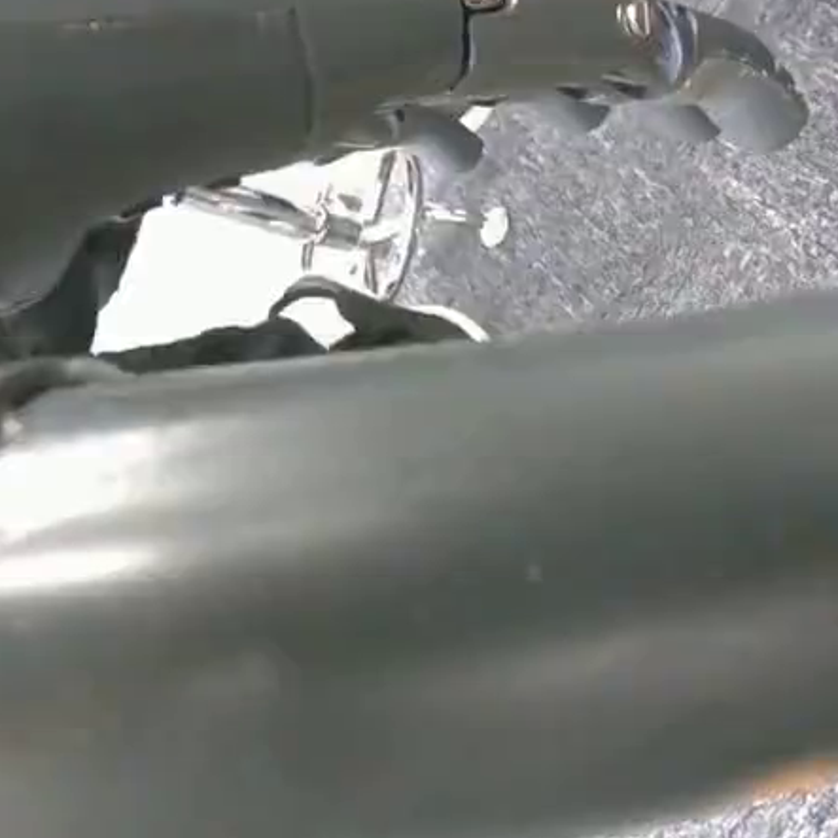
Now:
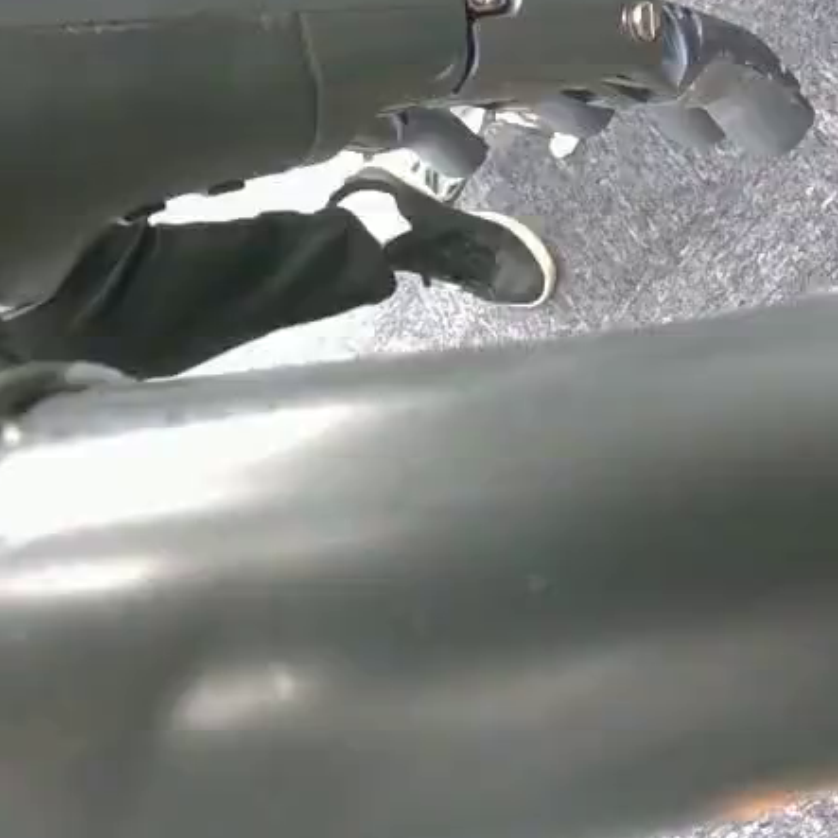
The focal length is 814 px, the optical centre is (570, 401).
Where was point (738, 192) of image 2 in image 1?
[662, 266]
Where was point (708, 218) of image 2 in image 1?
[637, 294]
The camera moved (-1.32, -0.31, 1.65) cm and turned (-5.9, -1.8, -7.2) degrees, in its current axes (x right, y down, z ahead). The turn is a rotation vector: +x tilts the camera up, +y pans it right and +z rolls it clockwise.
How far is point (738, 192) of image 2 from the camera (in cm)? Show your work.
Same point in image 1: (662, 266)
Lens distortion: small
With the camera's turn undone = (662, 266) rotated by (5.9, 1.8, 7.2) degrees = (712, 192)
Parallax in x = 712 - 738 = -26 px
Pixels from centre = 712 - 570 = 142 px
Depth = (focal length · move right - pixels from centre · move ahead) / parallax = (814 · (-1.32) - 142 · 1.65) / (-26) = (-1074.48 - 234.3) / (-26) = -1308.78 / (-26) = 50.3 cm
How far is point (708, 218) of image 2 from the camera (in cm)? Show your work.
Same point in image 1: (637, 294)
Lens distortion: small
With the camera's turn undone = (637, 294) rotated by (5.9, 1.8, 7.2) degrees = (683, 218)
Parallax in x = 683 - 708 = -25 px
Pixels from centre = 683 - 570 = 113 px
Depth = (focal length · move right - pixels from centre · move ahead) / parallax = (814 · (-1.32) - 113 · 1.65) / (-25) = (-1074.48 - 186.45) / (-25) = -1260.93 / (-25) = 50.4 cm
